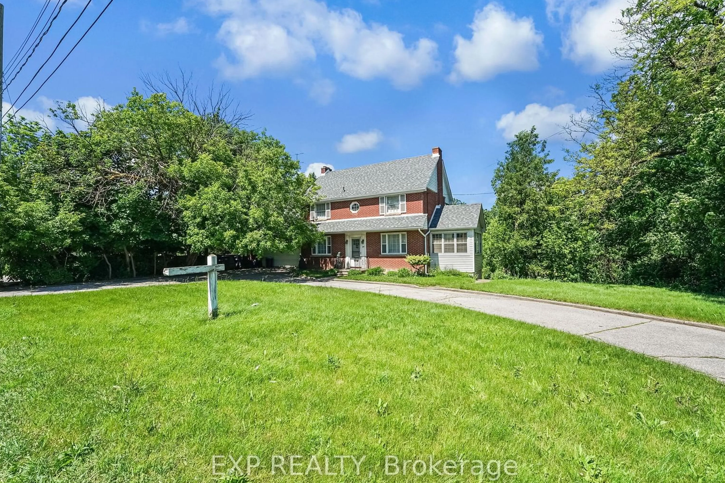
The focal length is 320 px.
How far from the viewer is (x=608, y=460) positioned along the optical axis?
2462 mm

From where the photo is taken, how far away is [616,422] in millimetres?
3027

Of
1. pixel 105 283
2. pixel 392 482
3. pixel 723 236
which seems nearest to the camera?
pixel 392 482

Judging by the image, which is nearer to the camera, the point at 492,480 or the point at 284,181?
the point at 492,480

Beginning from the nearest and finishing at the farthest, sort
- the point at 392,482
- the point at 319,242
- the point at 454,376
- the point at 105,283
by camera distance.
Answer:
the point at 392,482
the point at 454,376
the point at 105,283
the point at 319,242

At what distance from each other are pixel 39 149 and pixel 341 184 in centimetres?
1690

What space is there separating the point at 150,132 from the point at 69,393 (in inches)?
653

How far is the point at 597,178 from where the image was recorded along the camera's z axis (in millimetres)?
15532

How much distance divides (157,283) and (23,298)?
521cm

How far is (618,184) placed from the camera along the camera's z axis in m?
15.1

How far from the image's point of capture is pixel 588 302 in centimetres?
985

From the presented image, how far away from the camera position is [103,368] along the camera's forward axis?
156 inches

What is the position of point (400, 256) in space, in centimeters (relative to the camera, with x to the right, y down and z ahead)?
(255, 99, 2083)

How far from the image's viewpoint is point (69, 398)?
3.15 meters

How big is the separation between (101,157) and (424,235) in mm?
17930

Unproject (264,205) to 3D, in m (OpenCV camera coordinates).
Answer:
(-4.95, -1.79, 16.08)

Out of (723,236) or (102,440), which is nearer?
(102,440)

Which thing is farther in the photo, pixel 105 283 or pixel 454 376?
pixel 105 283

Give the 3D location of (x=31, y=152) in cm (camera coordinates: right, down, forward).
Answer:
(-1521, -408, 1469)

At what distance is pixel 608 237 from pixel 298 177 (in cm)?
1686

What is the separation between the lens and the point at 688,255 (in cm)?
1379

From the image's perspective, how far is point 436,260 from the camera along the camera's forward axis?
66.8 feet

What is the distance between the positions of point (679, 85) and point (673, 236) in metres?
6.22
